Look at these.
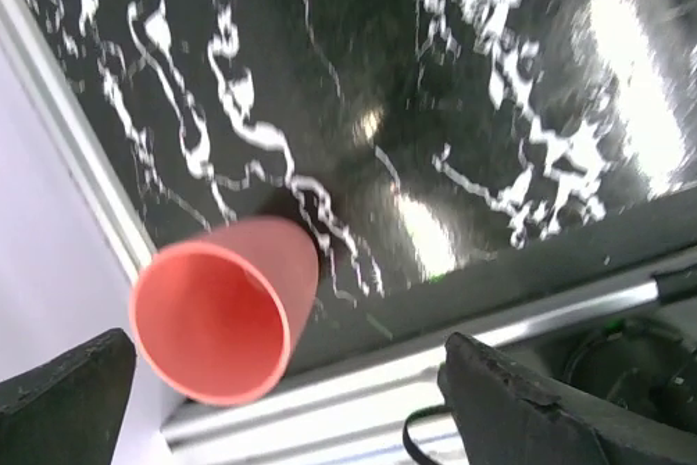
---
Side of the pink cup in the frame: left.
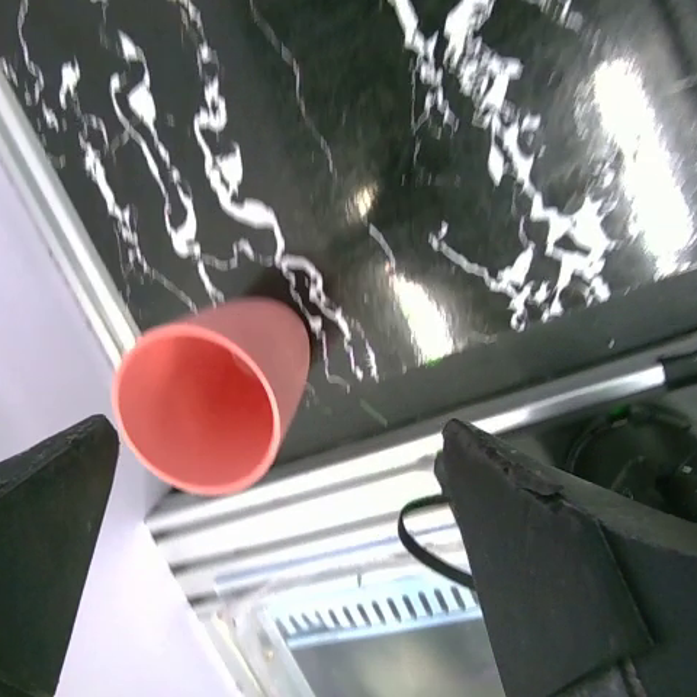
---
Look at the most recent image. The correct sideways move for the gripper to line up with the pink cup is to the left.
